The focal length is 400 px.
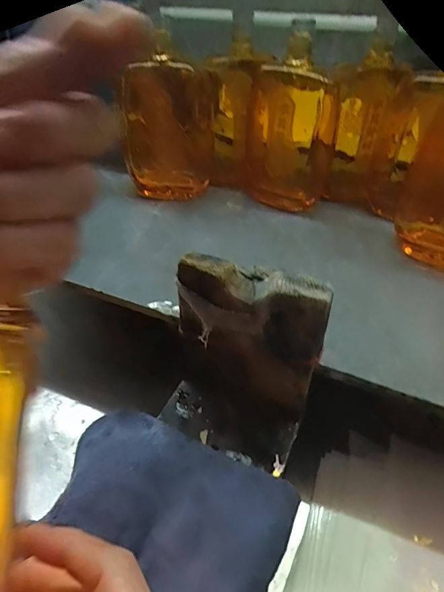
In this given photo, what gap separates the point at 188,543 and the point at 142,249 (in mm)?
297

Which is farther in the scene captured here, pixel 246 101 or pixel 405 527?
pixel 246 101

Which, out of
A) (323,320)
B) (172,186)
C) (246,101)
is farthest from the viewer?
(172,186)

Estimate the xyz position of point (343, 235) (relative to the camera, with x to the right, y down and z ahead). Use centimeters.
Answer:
(14.6, -7.3, 48.2)

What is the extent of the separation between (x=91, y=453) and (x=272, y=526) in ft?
0.467

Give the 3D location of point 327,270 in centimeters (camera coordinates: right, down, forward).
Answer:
(11.4, -2.8, 43.2)

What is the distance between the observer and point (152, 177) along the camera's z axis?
0.533 meters

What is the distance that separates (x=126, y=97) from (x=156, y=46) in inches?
2.44

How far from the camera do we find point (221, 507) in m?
0.272

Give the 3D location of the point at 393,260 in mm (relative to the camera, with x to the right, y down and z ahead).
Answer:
(194, -41, 452)

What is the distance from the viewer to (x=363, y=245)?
1.535ft

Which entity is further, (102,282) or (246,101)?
(246,101)

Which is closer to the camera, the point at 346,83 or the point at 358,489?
the point at 358,489

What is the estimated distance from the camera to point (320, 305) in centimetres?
27.4

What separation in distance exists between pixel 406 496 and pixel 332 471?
68mm

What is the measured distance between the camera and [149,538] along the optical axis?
261mm

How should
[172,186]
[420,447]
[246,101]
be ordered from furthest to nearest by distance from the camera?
[172,186] > [246,101] > [420,447]

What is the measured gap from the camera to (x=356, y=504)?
1.200 ft

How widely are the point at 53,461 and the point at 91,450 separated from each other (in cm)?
13.1

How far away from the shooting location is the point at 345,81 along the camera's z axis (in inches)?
17.56

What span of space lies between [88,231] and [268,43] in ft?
1.017

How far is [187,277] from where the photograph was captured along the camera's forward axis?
12.37 inches

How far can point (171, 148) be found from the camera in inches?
19.56
